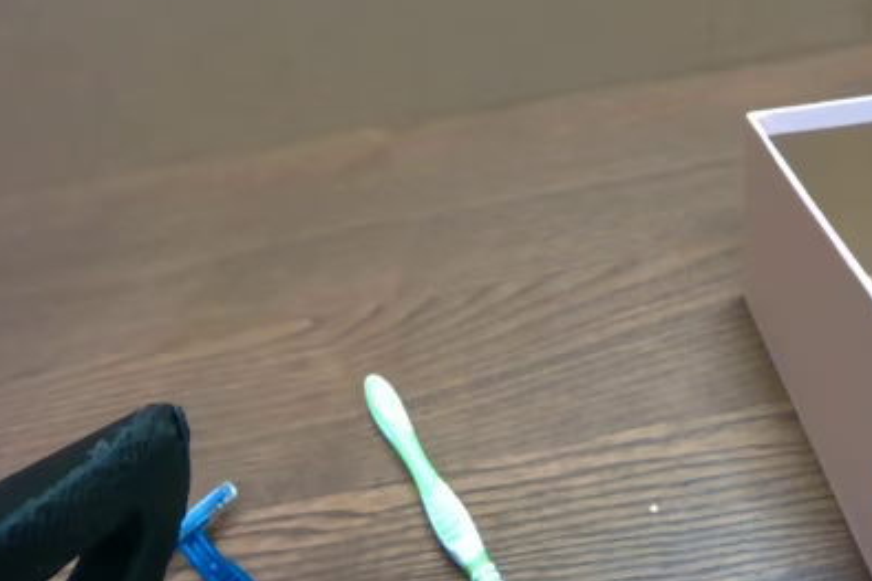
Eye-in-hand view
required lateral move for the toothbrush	left
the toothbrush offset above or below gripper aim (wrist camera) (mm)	155 down
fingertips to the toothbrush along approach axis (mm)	111
